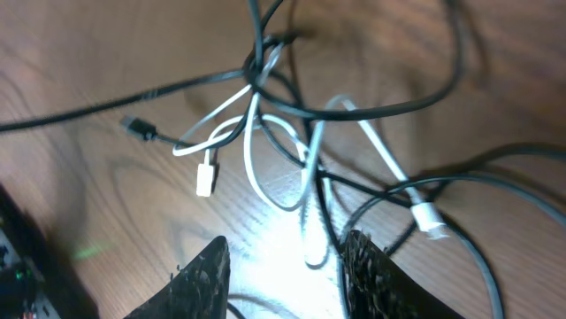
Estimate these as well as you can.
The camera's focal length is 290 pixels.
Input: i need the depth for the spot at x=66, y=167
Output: The camera is 356mm from the spot at x=66, y=167.
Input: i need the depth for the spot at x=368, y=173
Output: The camera is 197mm from the spot at x=368, y=173.
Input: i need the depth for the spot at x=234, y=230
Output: The camera is 245mm from the spot at x=234, y=230.
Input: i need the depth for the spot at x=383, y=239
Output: The camera is 193mm from the spot at x=383, y=239.
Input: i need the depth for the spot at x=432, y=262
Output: The camera is 180mm from the spot at x=432, y=262.
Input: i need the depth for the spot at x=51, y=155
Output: The camera is 371mm from the spot at x=51, y=155.
